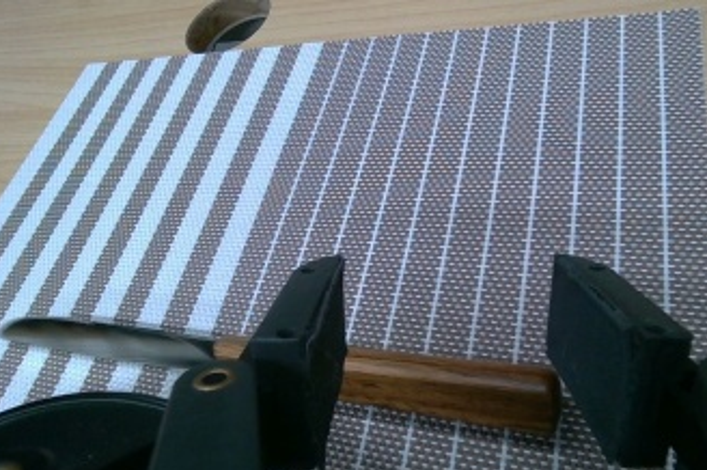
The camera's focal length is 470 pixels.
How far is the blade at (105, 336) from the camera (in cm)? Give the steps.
True span ≈ 1.2 cm
Opposite edges: (103, 357), (108, 323)
Span in pixels = √((108 − 103)² + (357 − 323)²) = 34 px
Depth = focal length × true span / span in pixels = 470 × 1.2 / 34 = 16.6 cm
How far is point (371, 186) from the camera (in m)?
0.17
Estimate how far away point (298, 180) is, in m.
0.18
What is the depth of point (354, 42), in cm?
21.1
